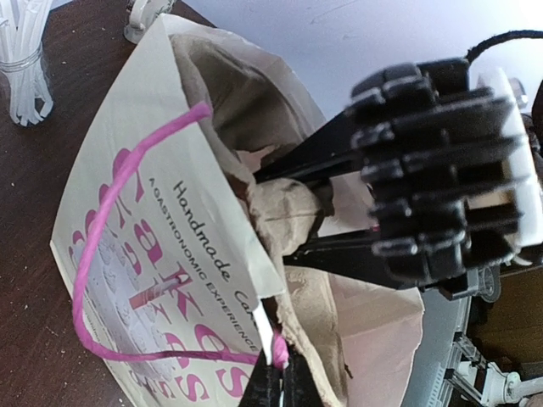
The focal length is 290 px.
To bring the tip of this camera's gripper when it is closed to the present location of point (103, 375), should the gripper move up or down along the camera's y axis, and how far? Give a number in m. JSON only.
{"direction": "down", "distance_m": 0.145}

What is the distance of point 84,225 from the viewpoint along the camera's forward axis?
178 millimetres

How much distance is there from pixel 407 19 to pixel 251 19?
1.121 ft

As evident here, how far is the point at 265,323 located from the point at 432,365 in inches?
27.44

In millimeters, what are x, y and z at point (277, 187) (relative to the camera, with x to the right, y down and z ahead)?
(-1, -10, 116)

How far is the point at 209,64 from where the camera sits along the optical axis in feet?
0.434

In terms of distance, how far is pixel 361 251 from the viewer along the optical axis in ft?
0.361

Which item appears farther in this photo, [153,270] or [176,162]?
[153,270]

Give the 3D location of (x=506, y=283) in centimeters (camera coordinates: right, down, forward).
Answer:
(217.8, 68.7, 207.6)

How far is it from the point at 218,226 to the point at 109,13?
1.960ft

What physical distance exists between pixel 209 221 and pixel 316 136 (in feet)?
0.187

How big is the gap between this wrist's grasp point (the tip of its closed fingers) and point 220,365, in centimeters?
4.9

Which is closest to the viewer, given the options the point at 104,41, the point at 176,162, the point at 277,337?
the point at 277,337

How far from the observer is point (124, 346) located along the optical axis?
188 mm

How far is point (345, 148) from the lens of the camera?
110 millimetres

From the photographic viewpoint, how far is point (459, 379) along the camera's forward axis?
574 millimetres

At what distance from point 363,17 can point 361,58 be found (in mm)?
88

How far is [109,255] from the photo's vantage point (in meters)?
0.159

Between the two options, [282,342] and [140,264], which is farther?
[140,264]

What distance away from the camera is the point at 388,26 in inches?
17.56

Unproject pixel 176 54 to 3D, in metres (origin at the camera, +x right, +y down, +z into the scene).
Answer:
(-0.045, -0.068, 0.105)

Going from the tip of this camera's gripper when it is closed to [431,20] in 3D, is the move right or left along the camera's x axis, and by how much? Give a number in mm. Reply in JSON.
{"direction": "right", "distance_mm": 284}

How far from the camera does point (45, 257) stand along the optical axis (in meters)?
0.266

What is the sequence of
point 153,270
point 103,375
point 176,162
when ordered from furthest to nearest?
point 103,375, point 153,270, point 176,162

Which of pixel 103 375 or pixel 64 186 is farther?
pixel 64 186

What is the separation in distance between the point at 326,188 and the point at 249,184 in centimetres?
4.6

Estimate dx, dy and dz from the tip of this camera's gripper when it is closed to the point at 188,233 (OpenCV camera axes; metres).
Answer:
(-0.036, -0.044, 0.014)
